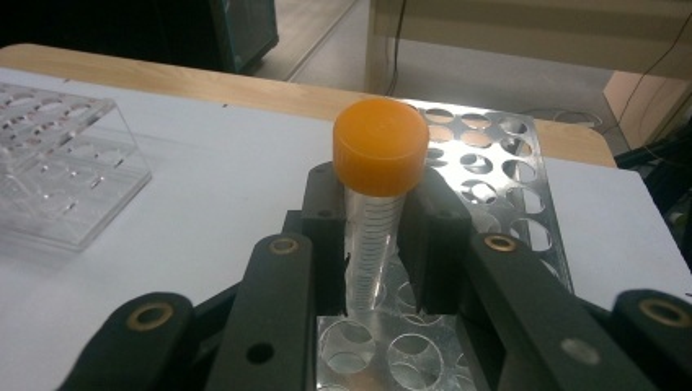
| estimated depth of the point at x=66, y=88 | 15.4 inches. |
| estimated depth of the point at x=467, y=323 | 3.0 inches. |
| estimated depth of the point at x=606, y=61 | 47.5 inches. |
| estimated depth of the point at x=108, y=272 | 9.0 inches. |
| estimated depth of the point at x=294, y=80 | 71.2 inches. |
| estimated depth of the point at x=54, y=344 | 7.7 inches. |
